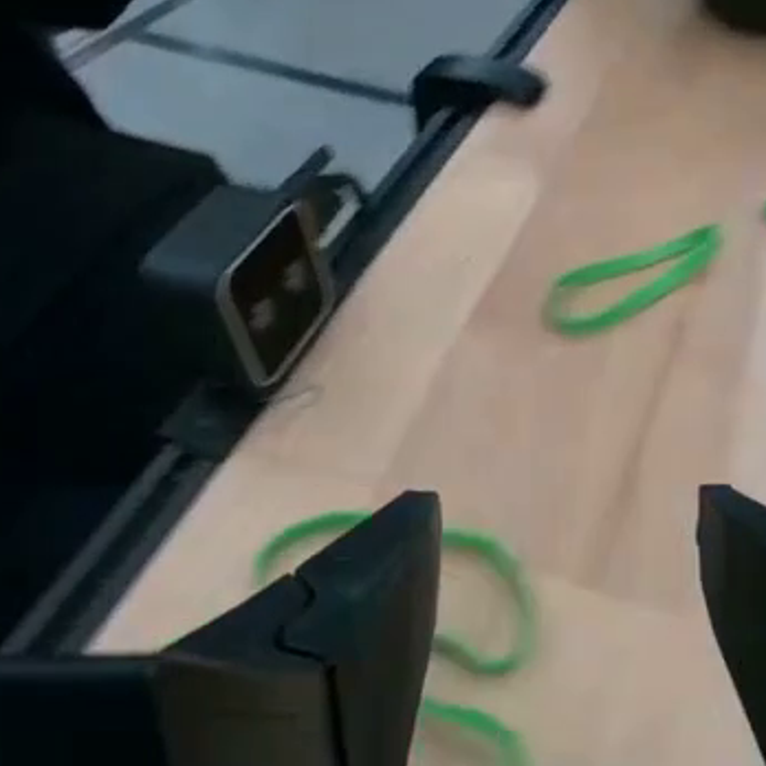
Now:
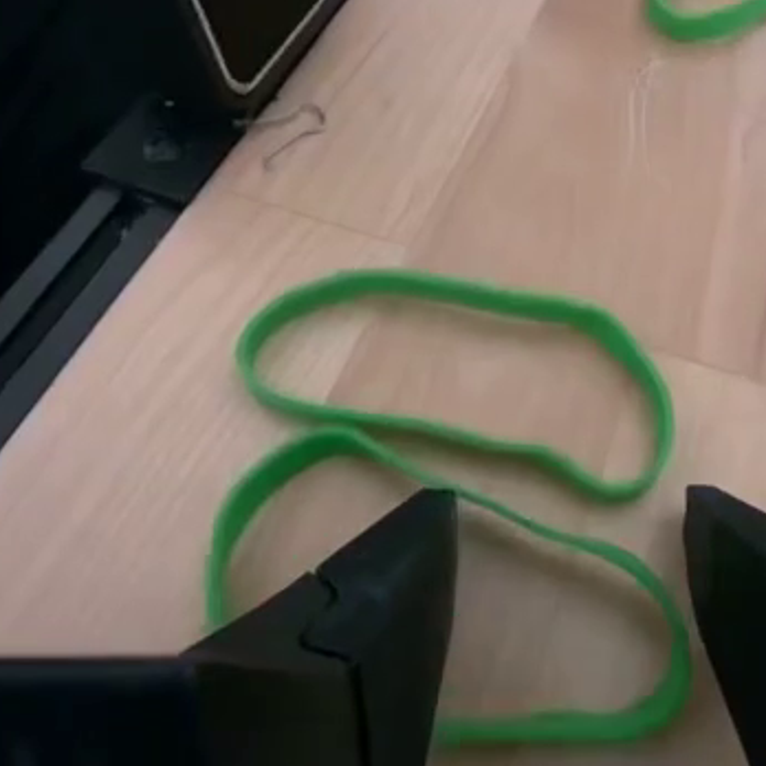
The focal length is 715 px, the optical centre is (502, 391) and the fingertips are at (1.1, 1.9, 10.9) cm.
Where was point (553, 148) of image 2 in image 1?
[474, 415]
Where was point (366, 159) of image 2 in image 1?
[347, 424]
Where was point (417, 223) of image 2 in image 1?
[379, 471]
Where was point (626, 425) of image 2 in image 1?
[502, 618]
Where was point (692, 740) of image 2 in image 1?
out of view
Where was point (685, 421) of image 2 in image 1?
[544, 618]
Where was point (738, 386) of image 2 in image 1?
[583, 593]
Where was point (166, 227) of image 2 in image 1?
[208, 476]
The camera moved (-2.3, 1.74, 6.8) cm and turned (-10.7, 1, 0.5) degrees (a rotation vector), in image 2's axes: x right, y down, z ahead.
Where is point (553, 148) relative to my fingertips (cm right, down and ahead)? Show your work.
Match in image 1: (474, 415)
Lens distortion: small
Corrected for the turn = (474, 415) rotated by (10.7, -1, -0.5) degrees = (461, 281)
Disparity in y = 281 - 148 = 133 px
Pixels from centre = 281 - 391 = -110 px
Depth = (focal length · move down - pixels from centre · move ahead) / disparity = (715 · 1.74 - (-110) · 6.8) / 133 = (1244.1 - (-748)) / 133 = 1992.1 / 133 = 15.0 cm
Right of the camera = (x - centre x) · depth / focal length = (553 - 502) · 15.0 / 715 = 1.1 cm
Down from the camera = (y - centre y) · depth / focal length = (148 - 391) · 15.0 / 715 = -5.1 cm
From the fingertips = (right, down, depth) - fingertips = (1.1, -5.1, 15.0) - (1.1, 1.9, 10.9) = (0.0, -7.0, 4.1) cm
Between the fingers? no
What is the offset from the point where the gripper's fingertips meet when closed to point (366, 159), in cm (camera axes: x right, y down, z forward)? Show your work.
Match in image 1: (347, 424)
Lens distortion: small
Corrected for the turn = (347, 424) rotated by (10.7, -1, -0.5) degrees = (332, 291)
Disparity in y = 291 - 159 = 132 px
Pixels from centre = 291 - 391 = -100 px
Depth = (focal length · move down - pixels from centre · move ahead) / disparity = (715 · 1.74 - (-100) · 6.8) / 132 = (1244.1 - (-680)) / 132 = 1924.1 / 132 = 14.6 cm
Right of the camera = (x - centre x) · depth / focal length = (366 - 502) · 14.6 / 715 = -2.8 cm
Down from the camera = (y - centre y) · depth / focal length = (159 - 391) · 14.6 / 715 = -4.7 cm
From the fingertips = (right, down, depth) - fingertips = (-2.8, -4.7, 14.6) - (1.1, 1.9, 10.9) = (-3.9, -6.6, 3.7) cm
Between the fingers? no
